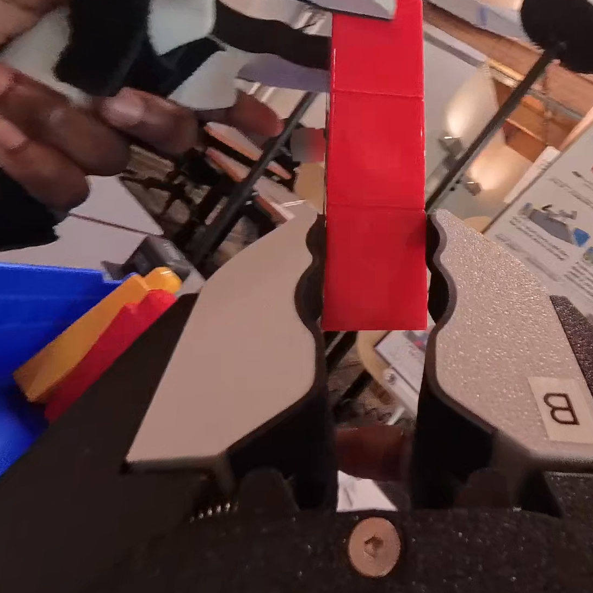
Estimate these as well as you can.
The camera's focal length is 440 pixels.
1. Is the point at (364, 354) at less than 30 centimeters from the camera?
no
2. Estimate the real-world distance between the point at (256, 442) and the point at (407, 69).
around 119 millimeters
